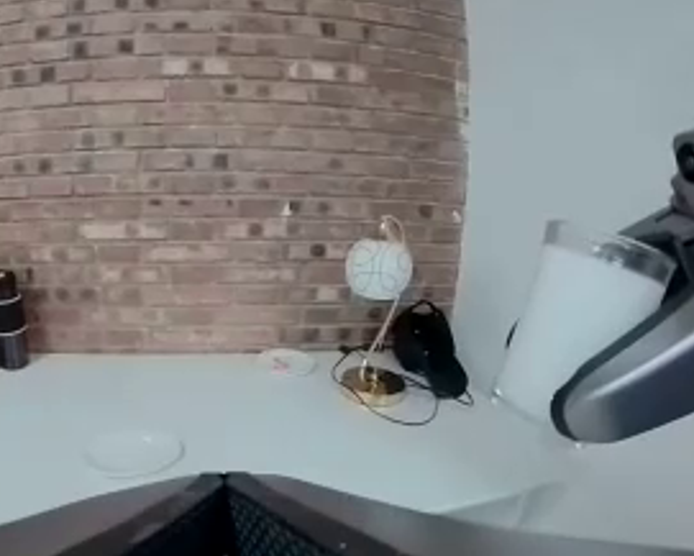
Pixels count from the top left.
(1) Is the separation between pixel (457, 316) and the camera under 600 millimetres?
Solution: Nope.
(2) Which is nearest the camera out of pixel (444, 411) and pixel (321, 198)?
Solution: Pixel (444, 411).
(3) What distance is pixel (52, 90) from the camera at?
Solution: 708 millimetres.
